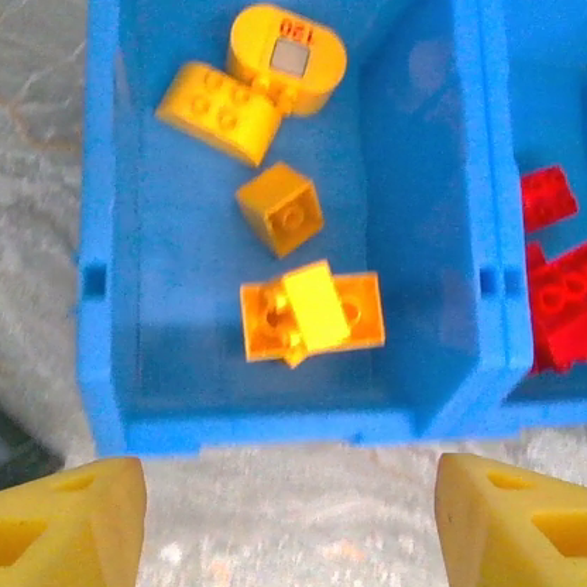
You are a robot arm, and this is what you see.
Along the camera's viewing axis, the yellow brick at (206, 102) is 0.29 m out.
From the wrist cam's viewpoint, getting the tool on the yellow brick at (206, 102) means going up.
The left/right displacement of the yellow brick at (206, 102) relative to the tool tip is 0.04 m to the left.
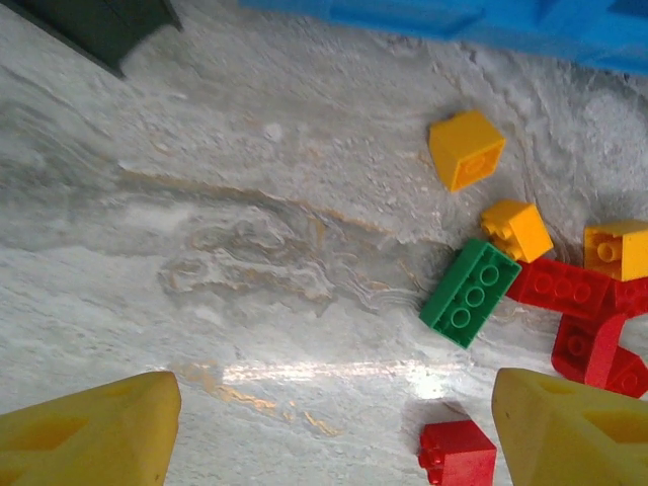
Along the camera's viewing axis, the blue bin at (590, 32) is 0.19 m out.
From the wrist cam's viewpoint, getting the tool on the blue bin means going up.
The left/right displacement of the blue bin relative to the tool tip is 0.13 m to the right.
